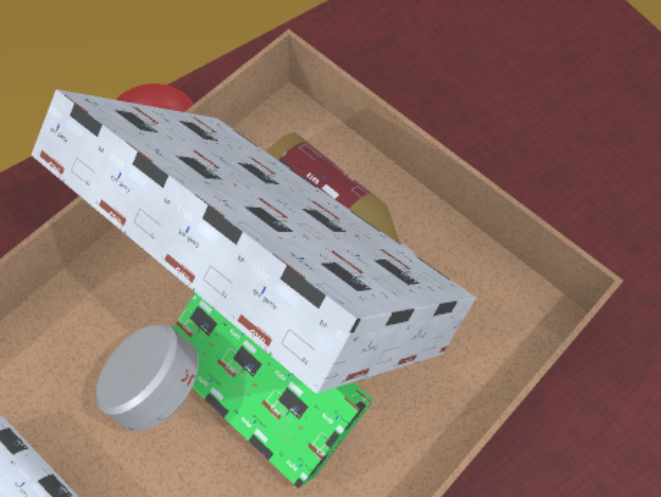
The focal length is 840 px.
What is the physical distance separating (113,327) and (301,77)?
0.32 meters

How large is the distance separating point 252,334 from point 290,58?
418mm

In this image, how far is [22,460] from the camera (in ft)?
2.15

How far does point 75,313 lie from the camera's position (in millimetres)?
766

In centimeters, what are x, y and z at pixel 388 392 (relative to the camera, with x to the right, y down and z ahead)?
(5.1, 12.8, 74.3)

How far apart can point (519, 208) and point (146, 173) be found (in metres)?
0.34

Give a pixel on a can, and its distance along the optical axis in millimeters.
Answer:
(147, 378), 646 millimeters

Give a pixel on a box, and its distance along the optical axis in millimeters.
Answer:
(268, 396), 682 millimeters

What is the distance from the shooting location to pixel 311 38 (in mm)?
929

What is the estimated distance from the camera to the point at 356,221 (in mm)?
682

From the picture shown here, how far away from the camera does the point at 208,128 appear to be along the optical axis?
0.72m

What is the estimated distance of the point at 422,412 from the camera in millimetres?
735

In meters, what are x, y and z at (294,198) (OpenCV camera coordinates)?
(-0.028, -0.039, 0.656)

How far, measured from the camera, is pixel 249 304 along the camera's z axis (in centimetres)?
52.8

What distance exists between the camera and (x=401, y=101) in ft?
2.93
